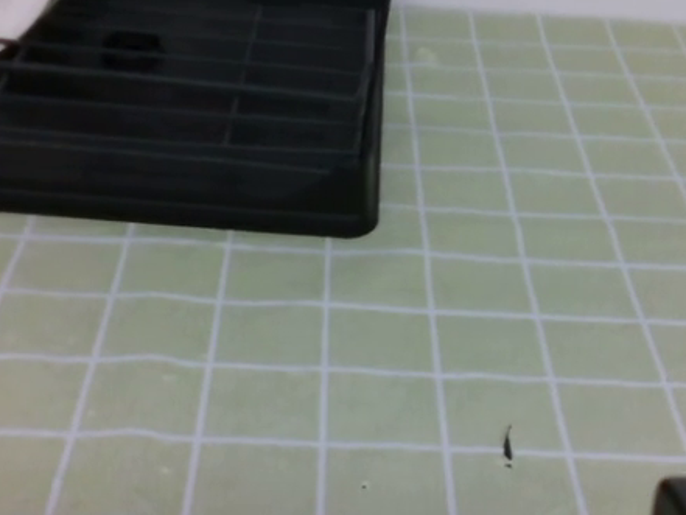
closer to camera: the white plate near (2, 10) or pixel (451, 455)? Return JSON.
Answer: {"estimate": "pixel (451, 455)"}
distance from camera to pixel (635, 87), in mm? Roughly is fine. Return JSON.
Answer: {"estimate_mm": 560}
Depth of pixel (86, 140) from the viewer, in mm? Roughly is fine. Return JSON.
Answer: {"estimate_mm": 457}
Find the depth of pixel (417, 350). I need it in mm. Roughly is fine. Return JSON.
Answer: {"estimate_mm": 389}
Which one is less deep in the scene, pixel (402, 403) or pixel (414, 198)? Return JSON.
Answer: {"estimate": "pixel (402, 403)"}
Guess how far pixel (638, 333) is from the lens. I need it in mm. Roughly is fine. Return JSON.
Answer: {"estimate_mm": 407}
